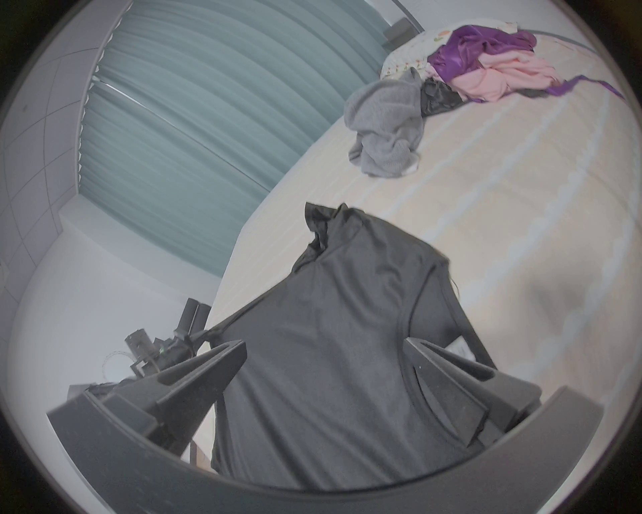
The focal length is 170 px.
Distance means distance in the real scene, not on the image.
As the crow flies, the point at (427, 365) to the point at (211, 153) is 1.775 m.
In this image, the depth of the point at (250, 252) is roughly 0.721 m.
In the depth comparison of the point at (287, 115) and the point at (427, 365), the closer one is the point at (427, 365).
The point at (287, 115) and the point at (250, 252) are 1.113 m apart.
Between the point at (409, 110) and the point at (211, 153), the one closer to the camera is the point at (409, 110).
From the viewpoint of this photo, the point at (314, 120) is 1.121 m away.
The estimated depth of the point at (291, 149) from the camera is 1.278 m.
